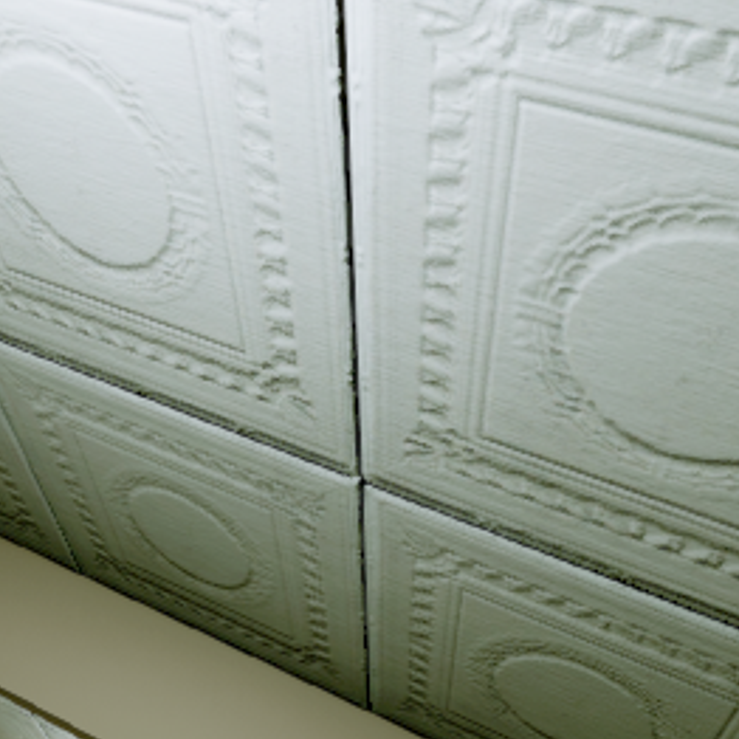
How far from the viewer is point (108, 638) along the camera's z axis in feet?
8.39

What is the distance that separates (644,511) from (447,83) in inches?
27.3

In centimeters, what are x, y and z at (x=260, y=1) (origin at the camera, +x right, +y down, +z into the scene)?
(-13, -42, 117)

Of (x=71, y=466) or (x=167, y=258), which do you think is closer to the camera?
(x=167, y=258)

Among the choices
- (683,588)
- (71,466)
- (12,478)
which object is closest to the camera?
(683,588)

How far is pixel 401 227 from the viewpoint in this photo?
1277mm

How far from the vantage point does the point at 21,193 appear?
5.37ft

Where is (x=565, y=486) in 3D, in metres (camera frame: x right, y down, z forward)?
(0.31, 0.19, 1.44)

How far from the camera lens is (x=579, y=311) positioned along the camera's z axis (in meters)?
1.22

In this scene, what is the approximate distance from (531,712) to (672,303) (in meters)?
1.16

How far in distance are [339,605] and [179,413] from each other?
59 centimetres

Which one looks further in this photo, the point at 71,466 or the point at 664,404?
the point at 71,466

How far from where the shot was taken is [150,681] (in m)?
2.45

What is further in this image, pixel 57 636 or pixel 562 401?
pixel 57 636

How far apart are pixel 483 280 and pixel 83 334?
3.02 feet

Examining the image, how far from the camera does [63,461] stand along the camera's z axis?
2248mm

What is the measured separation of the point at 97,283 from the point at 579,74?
0.99 meters

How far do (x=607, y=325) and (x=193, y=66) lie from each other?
0.65 metres

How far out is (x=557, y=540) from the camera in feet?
5.01

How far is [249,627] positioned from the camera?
7.78ft

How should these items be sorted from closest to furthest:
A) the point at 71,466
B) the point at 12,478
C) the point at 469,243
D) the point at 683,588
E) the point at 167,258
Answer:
the point at 469,243
the point at 683,588
the point at 167,258
the point at 71,466
the point at 12,478

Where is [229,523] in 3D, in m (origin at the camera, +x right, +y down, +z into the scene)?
(-0.32, 0.36, 2.04)

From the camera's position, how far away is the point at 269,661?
96.8 inches
